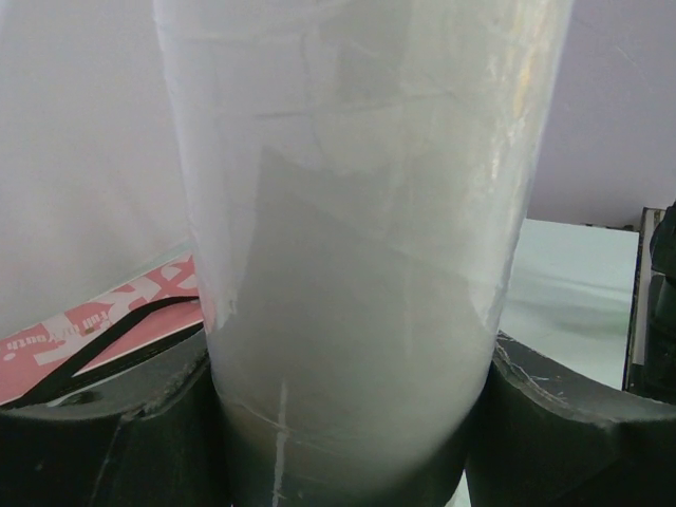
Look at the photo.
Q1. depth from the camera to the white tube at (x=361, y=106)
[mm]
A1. 56 millimetres, roughly.

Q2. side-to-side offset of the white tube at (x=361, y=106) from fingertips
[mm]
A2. Something like 2 millimetres to the right.

